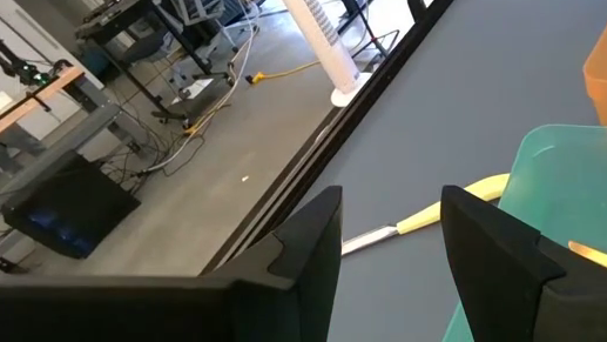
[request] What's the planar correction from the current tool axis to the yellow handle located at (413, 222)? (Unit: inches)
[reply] Right by 1.5in, down by 5.0in.
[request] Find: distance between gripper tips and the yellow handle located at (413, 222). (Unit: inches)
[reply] Approx. 8.9in.
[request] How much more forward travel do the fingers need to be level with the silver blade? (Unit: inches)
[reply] Approx. 7.5in.
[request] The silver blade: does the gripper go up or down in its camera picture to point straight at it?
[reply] Down.
